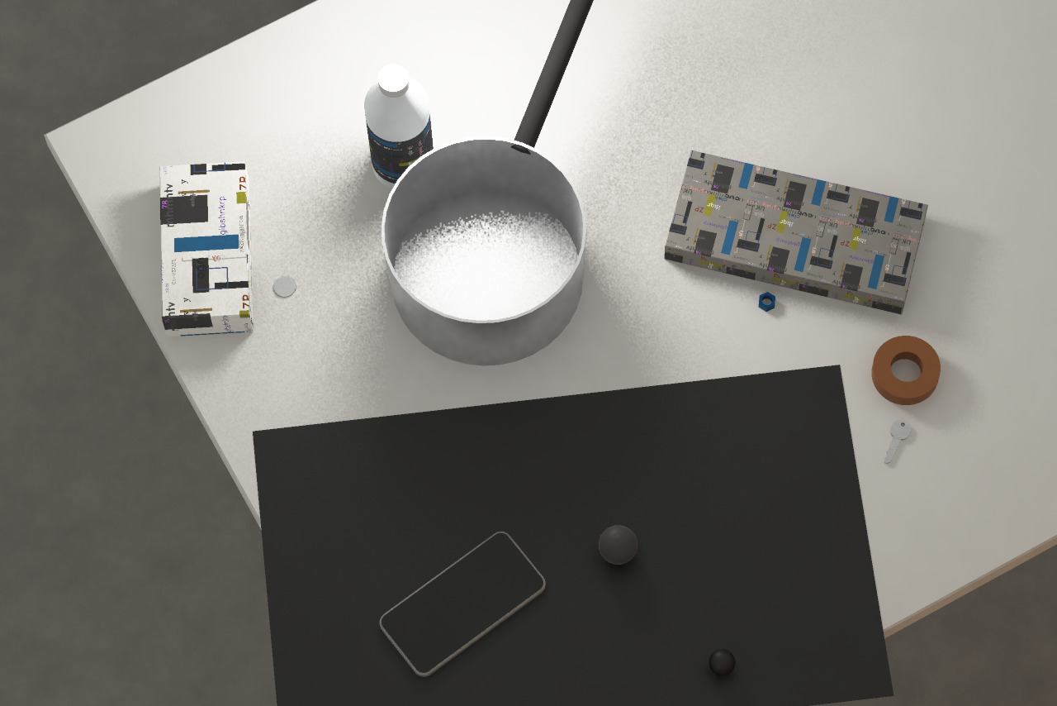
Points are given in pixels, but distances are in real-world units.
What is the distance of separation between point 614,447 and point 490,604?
20.4cm

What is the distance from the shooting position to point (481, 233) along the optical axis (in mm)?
3383

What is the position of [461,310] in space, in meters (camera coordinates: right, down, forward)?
(-0.067, -0.043, 3.351)

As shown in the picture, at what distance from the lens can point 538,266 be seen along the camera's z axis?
3.37 metres

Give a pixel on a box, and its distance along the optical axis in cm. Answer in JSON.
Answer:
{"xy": [206, 249], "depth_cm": 333.7}

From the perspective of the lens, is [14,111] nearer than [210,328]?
No

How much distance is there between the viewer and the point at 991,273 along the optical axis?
3.36 m

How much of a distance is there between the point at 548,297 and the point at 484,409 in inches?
5.32

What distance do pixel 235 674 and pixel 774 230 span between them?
1159 mm

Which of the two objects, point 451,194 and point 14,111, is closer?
point 451,194

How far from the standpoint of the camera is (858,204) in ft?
11.01

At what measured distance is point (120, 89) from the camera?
449.7 centimetres

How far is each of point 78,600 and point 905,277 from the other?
4.451ft

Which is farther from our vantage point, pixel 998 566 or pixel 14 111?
pixel 14 111

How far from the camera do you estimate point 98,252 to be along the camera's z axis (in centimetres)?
440.6

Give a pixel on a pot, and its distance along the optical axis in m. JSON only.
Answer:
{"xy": [490, 235], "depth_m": 3.382}

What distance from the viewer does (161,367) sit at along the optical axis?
434.2 centimetres

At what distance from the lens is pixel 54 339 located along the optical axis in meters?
4.36

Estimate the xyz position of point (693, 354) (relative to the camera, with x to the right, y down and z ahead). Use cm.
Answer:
(16.4, 0.1, 333.3)
